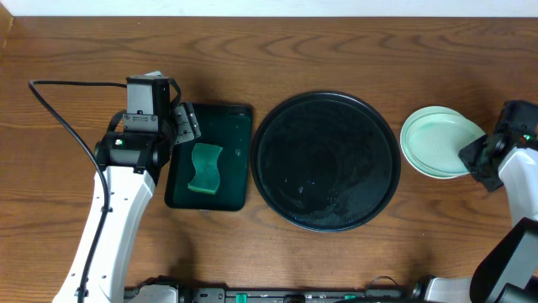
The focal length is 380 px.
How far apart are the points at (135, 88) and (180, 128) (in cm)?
15.3
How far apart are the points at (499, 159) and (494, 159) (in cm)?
2.0
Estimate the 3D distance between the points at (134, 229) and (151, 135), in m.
0.12
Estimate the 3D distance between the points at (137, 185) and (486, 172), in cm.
62.7
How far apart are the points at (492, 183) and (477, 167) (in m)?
0.05
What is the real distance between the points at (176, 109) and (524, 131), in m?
0.60
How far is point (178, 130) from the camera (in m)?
0.68
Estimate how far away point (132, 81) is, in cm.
53.4
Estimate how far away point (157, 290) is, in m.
0.67
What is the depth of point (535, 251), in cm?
42.6
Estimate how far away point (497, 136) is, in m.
0.62
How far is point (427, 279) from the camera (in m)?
0.71
